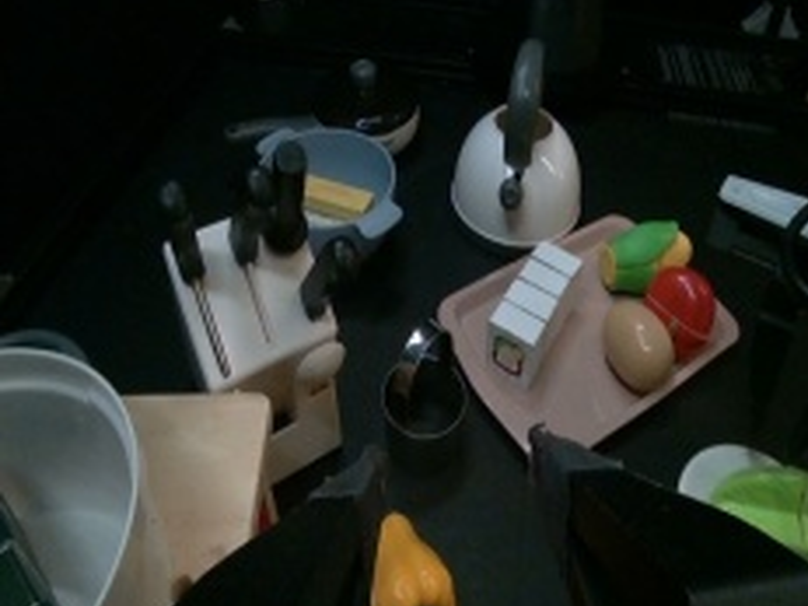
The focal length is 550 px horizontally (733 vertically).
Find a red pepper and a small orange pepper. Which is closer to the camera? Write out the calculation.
Red pepper: pixel (683, 295), depth ≈ 41.4 cm
Small orange pepper: pixel (407, 586), depth ≈ 27.8 cm
Compare the depths: 27.8 < 41.4
Closer: small orange pepper
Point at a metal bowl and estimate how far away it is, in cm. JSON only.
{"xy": [54, 541], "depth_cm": 20.6}
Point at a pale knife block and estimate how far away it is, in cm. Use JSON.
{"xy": [239, 292], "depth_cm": 27.8}
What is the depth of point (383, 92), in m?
0.57
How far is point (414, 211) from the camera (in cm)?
52.4
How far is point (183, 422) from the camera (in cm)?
24.7
